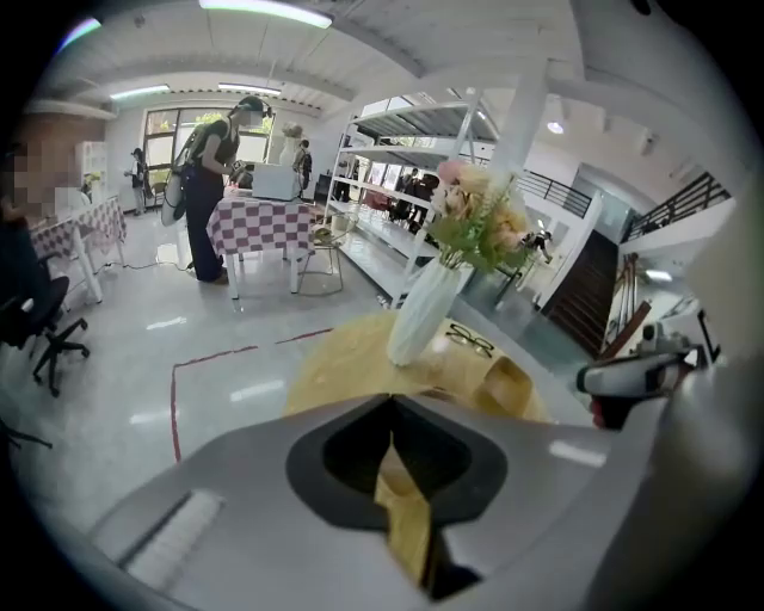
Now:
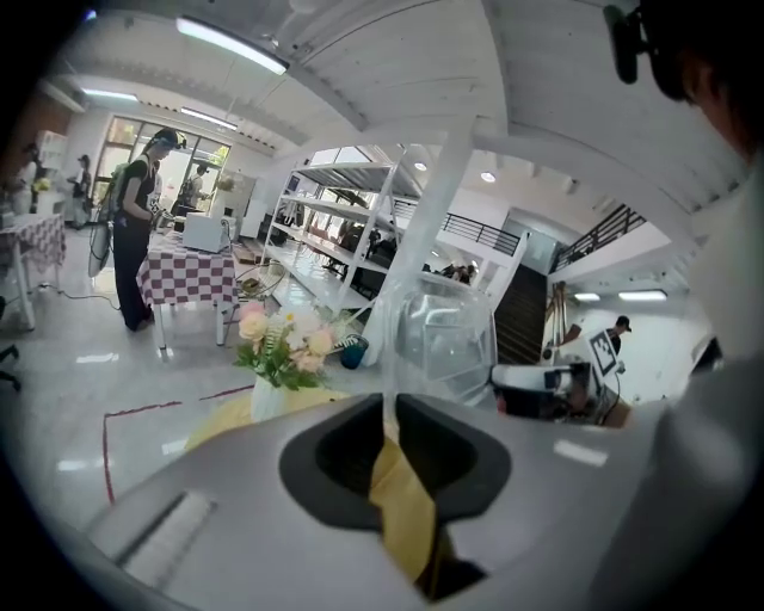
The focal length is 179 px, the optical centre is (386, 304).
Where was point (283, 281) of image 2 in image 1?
[346, 236]
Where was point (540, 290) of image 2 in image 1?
[610, 260]
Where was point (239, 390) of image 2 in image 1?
[317, 334]
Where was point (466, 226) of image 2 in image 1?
[532, 180]
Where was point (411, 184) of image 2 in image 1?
[487, 126]
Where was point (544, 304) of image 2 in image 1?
[614, 277]
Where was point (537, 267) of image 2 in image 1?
[609, 235]
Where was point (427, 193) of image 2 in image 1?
[506, 136]
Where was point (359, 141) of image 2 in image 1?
[417, 87]
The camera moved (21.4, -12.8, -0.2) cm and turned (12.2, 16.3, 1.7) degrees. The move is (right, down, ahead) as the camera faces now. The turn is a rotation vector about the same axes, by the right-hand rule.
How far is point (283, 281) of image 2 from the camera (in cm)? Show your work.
In image 1: (346, 236)
Lens distortion: too large to triangulate
Depth by eye ≈ 265.5 cm
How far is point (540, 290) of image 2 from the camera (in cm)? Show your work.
In image 1: (610, 260)
Lens distortion: too large to triangulate
Depth by eye ≈ 452.3 cm
